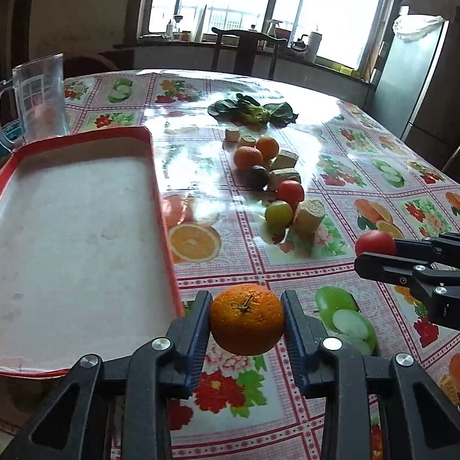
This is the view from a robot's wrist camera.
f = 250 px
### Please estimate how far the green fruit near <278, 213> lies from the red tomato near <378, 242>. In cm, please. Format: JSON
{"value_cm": 10.4}

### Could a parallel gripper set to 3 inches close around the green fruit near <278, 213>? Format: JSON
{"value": true}

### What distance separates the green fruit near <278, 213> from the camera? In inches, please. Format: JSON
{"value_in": 9.3}

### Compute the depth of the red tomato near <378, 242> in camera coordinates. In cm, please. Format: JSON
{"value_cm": 15.7}

